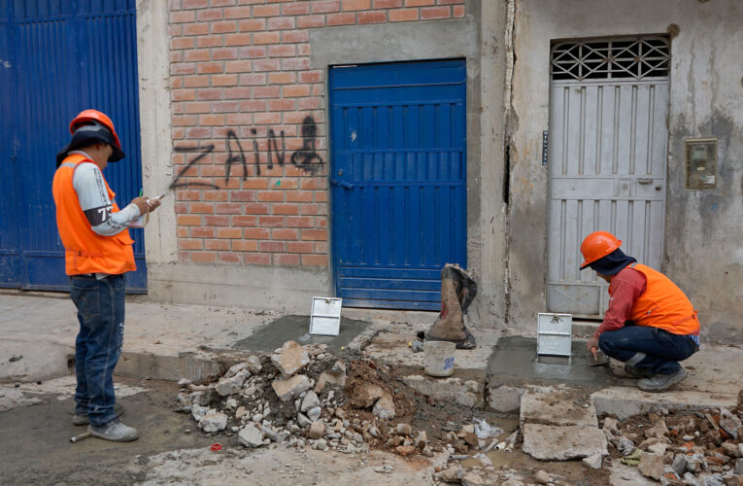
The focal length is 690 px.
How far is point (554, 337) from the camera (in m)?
5.383
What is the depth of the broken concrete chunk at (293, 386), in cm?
460.9
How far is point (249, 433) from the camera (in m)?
4.297
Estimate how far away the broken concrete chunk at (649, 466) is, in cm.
384.8
